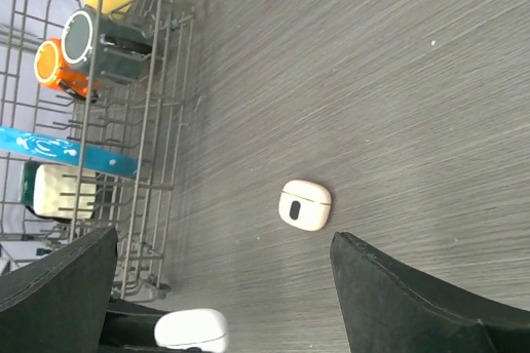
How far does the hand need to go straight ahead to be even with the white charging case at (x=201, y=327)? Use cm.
2.9 cm
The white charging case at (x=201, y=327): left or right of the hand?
left
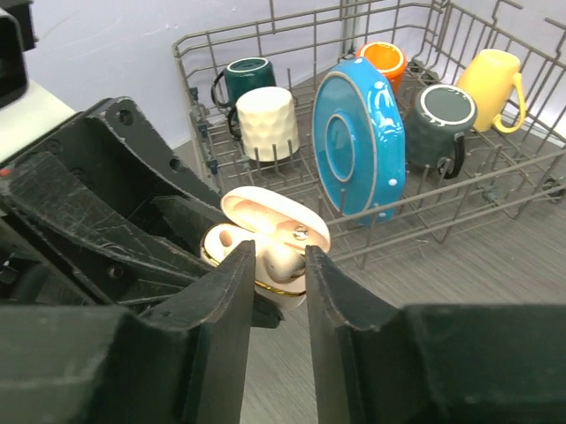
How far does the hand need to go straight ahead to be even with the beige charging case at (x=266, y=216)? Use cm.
1.7 cm
